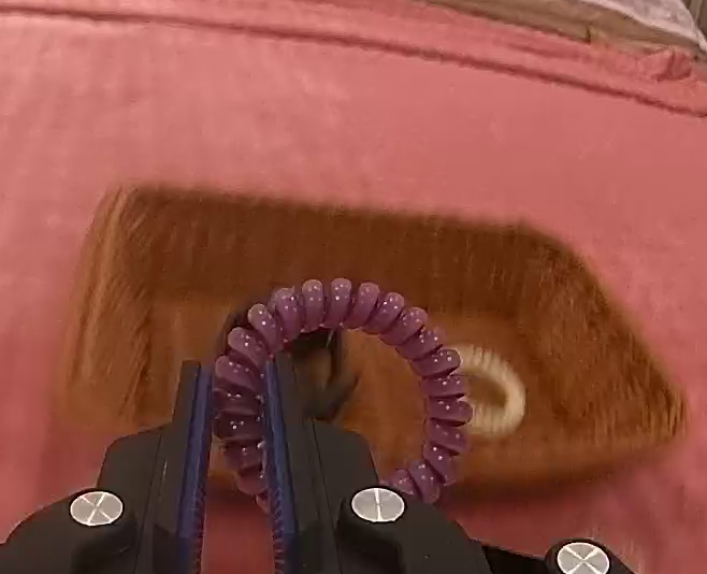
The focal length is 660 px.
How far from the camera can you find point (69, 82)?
602mm

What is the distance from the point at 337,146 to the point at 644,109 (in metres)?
0.76

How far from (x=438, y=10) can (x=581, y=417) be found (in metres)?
0.97

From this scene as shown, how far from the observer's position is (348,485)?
91 millimetres

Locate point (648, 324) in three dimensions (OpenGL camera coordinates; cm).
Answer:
(23.0, -3.3, -47.9)

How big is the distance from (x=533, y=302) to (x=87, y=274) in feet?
0.89

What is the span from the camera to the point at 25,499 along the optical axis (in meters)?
0.24

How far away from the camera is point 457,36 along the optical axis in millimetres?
1085

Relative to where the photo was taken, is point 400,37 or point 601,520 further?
point 400,37

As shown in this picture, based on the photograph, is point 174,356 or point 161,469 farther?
point 174,356

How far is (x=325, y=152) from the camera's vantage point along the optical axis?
0.59 meters

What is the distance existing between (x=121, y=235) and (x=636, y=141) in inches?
31.54

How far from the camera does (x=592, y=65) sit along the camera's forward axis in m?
1.21

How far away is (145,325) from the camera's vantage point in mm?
339

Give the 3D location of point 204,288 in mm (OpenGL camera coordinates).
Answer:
(-84, -1, -372)

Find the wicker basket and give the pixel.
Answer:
(134, 281)

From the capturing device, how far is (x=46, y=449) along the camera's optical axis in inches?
10.46
